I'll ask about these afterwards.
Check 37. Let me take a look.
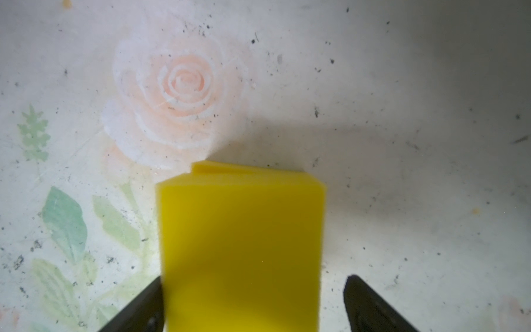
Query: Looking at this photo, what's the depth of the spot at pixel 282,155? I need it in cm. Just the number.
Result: 13.5
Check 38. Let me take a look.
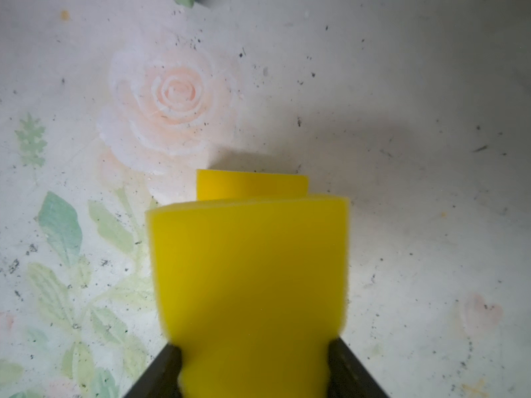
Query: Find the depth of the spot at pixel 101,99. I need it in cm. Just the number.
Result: 15.5
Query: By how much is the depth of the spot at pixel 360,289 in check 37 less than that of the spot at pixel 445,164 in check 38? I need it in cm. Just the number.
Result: 9.1
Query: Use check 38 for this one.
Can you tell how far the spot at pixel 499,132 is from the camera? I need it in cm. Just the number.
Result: 17.2
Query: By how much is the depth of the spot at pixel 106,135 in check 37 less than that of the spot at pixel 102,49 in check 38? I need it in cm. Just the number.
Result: 2.1
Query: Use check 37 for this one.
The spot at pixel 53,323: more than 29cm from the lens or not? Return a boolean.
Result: false
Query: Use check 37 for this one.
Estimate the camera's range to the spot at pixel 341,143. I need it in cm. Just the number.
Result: 13.5
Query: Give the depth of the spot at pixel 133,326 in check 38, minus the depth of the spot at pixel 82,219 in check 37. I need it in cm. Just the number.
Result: 3.5
